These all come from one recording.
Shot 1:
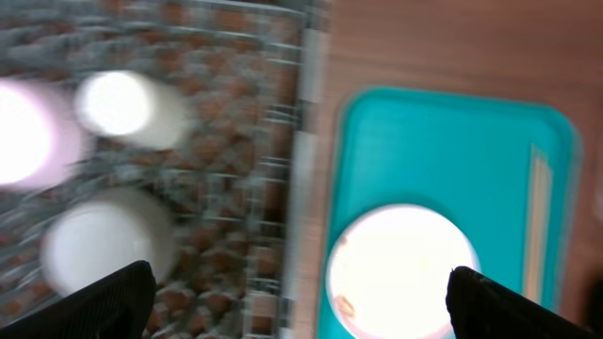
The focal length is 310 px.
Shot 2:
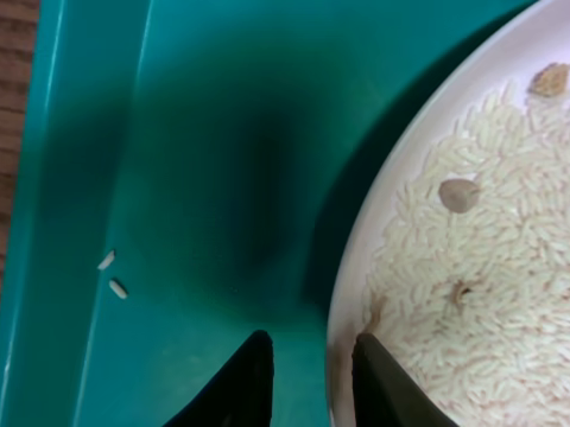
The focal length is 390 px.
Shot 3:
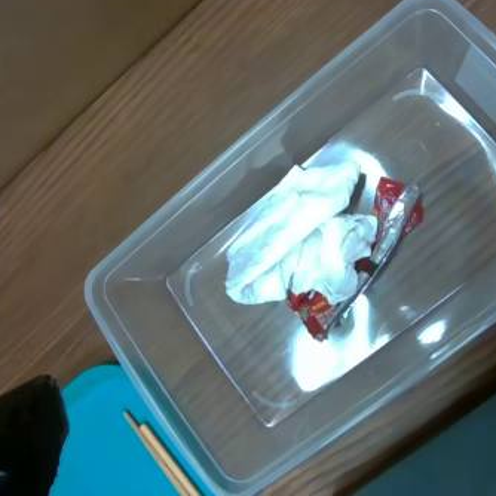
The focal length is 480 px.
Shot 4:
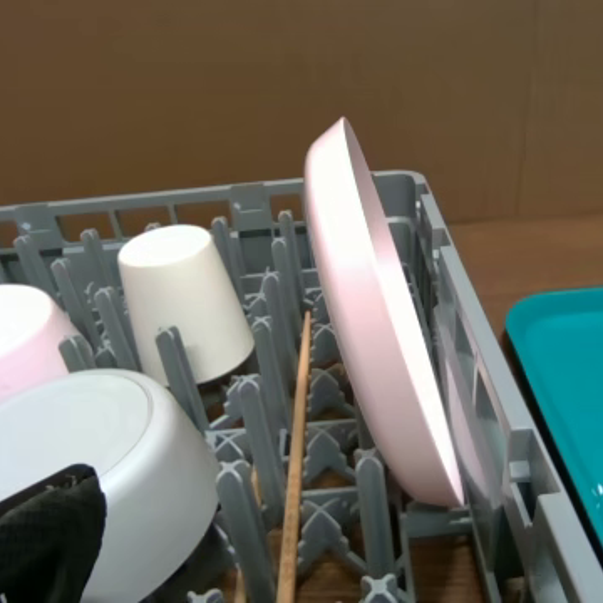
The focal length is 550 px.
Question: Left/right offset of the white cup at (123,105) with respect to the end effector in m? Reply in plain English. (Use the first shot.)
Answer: To be in line with the white cup at (123,105), the fingertips should slide 0.152 meters to the left.

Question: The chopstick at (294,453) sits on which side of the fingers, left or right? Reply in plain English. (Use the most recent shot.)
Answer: Relative to my fingers, the chopstick at (294,453) is on my left.

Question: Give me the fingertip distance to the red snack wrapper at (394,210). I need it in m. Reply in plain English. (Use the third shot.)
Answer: Measured from the fingertips, the red snack wrapper at (394,210) is 0.288 meters away.

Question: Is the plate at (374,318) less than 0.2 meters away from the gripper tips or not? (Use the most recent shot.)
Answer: Yes

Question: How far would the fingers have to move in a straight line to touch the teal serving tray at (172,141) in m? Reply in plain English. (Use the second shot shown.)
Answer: The Euclidean distance from the gripper fingertips to the teal serving tray at (172,141) is 0.066 meters.

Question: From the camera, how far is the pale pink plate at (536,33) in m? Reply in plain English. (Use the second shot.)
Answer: Relative to the camera, the pale pink plate at (536,33) sits at a depth of 0.089 meters.

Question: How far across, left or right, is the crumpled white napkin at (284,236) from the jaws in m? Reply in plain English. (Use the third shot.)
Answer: The side-to-side move that centers the gripper on the crumpled white napkin at (284,236) is 0.008 meters to the left.

